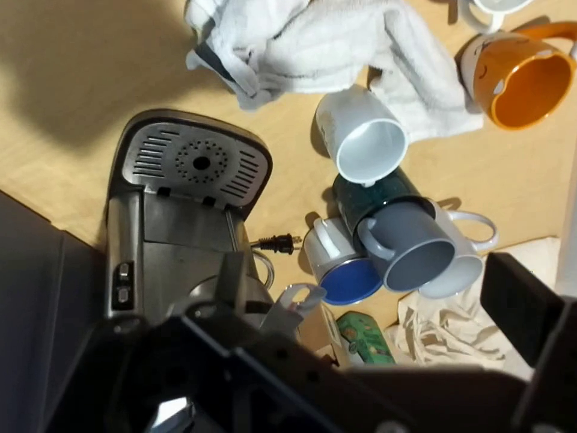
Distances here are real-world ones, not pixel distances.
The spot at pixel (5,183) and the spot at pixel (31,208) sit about 4.0 centimetres from each other.
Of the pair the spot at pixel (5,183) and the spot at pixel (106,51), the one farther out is the spot at pixel (5,183).
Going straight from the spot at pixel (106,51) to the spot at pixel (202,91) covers 9.4 centimetres.
